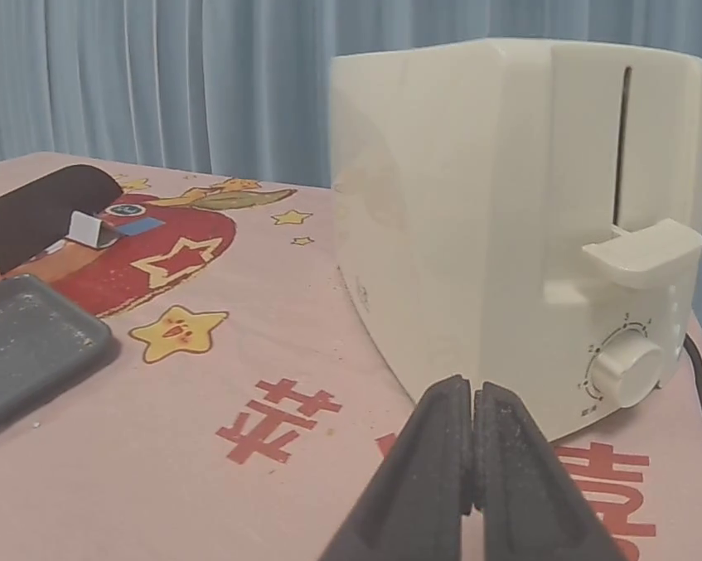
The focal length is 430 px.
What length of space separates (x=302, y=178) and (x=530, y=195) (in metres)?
1.131

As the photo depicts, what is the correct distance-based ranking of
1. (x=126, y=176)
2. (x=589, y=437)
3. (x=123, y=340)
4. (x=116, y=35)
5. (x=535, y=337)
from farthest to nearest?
1. (x=116, y=35)
2. (x=126, y=176)
3. (x=123, y=340)
4. (x=589, y=437)
5. (x=535, y=337)

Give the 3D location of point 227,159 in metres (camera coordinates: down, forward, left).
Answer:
(-0.338, 1.255, 0.373)

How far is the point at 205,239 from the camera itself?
0.415 m

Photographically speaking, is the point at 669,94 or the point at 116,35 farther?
the point at 116,35

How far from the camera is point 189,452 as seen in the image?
0.198m

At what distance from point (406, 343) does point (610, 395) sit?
8.5cm

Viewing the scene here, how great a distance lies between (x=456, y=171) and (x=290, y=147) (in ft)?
3.622

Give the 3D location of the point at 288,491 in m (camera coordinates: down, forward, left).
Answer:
(0.085, 0.177, 0.028)

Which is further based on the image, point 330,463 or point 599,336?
point 330,463

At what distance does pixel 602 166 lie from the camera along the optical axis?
122mm

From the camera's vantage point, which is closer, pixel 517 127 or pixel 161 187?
pixel 517 127

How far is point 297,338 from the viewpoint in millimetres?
269

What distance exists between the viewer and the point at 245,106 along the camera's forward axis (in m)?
1.179

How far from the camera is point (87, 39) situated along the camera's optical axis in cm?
149.8

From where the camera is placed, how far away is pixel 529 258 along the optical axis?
0.410 ft

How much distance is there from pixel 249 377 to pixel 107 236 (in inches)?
10.54

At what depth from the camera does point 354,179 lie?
0.218 meters

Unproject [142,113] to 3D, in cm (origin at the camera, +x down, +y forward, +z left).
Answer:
(-54.0, 144.3, 76.7)

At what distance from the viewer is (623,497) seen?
0.144 metres

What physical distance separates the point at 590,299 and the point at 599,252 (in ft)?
0.064

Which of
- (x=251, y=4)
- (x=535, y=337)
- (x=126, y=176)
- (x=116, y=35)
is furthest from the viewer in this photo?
(x=116, y=35)

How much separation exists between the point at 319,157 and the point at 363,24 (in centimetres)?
38.2
